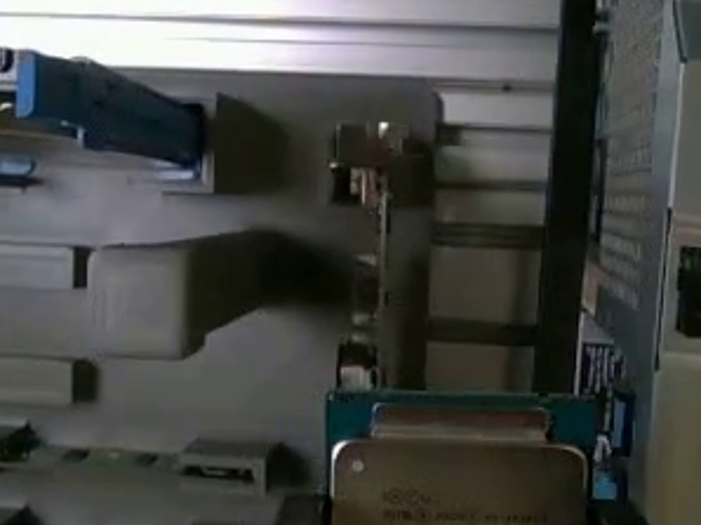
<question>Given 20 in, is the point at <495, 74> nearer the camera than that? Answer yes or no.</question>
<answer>yes</answer>
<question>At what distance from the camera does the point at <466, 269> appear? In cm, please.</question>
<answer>37.6 cm</answer>
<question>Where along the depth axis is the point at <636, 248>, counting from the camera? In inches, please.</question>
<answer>9.2 in</answer>
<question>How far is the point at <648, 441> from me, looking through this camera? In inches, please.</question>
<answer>7.9 in</answer>
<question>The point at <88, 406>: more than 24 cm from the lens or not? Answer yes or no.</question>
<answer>yes</answer>
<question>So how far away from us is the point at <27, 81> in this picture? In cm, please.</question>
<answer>21.9 cm</answer>
